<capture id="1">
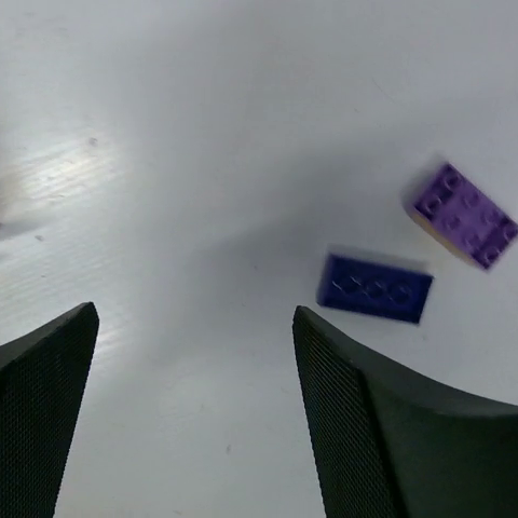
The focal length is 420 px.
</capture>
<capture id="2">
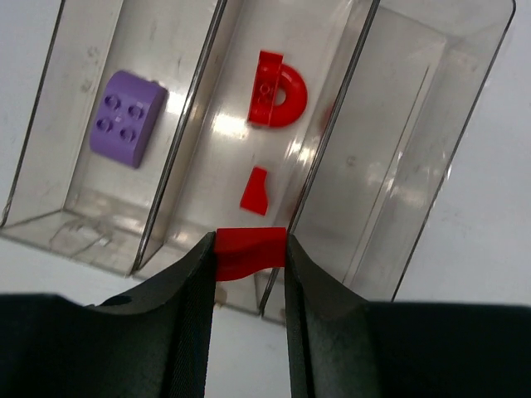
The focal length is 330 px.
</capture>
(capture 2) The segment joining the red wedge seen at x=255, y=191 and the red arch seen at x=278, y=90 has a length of 7 cm.
